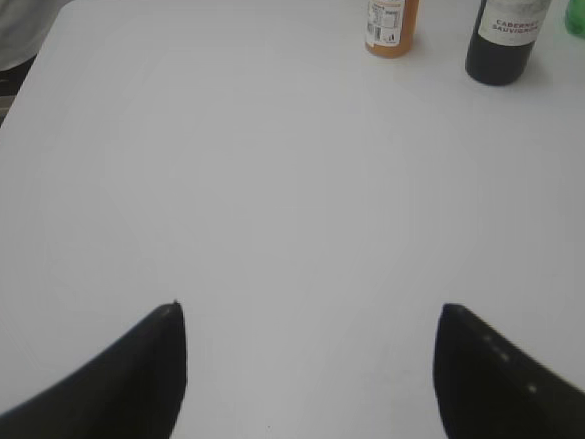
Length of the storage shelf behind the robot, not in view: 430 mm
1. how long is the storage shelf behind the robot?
The storage shelf is 430 mm long.
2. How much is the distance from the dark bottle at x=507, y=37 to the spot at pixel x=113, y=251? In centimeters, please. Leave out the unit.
37.1
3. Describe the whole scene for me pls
A mostly empty, light grey or white tabletop seen from above, with two dark gripper fingers at the bottom of the view. A few bottle-like items are cut off by the top edge toward the right: an orange-brown one with a white label, a dark wine bottle and a bit of something green.
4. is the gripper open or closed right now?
Open, fingers apart.
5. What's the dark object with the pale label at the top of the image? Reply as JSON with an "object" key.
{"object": "wine bottle"}
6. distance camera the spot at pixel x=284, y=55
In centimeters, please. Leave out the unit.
51.2
